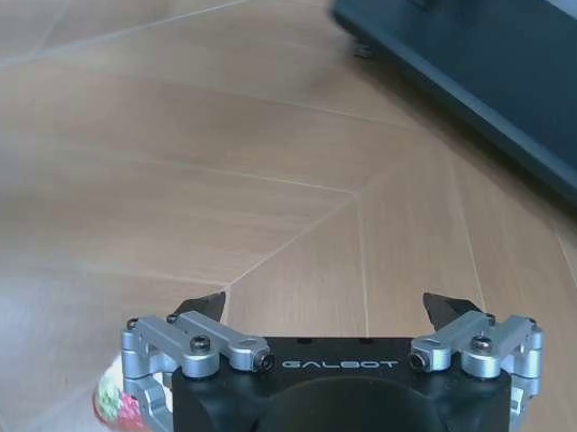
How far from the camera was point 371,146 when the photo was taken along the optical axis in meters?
0.497

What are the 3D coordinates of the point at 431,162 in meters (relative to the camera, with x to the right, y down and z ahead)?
(0.175, -0.066, 0.505)

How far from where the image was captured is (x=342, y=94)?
0.538 meters

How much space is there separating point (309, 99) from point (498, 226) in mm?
270

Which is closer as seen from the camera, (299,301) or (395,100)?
(299,301)

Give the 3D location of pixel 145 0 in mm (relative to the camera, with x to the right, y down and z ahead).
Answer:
(-191, -289, 558)

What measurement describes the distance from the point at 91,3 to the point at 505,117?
0.524 meters

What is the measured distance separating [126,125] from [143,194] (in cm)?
8.9

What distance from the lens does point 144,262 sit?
364 millimetres

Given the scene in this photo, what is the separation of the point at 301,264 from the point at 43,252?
217mm

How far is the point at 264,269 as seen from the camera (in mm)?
381

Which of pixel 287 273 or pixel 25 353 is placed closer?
pixel 25 353

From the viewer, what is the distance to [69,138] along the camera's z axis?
0.415m

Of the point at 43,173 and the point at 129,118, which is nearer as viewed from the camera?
the point at 43,173

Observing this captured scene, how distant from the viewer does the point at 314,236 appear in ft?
1.344

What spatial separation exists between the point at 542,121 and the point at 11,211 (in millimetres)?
544

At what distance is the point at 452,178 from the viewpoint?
0.496 meters

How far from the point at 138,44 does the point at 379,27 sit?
0.960 feet

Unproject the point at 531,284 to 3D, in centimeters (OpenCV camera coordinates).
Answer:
(25.6, 7.2, 43.2)

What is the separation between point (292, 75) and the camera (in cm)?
53.7

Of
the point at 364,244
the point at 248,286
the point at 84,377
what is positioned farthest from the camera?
the point at 364,244

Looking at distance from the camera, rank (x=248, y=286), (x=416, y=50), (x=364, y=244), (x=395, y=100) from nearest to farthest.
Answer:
(x=248, y=286) < (x=364, y=244) < (x=416, y=50) < (x=395, y=100)

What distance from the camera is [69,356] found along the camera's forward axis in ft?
1.028
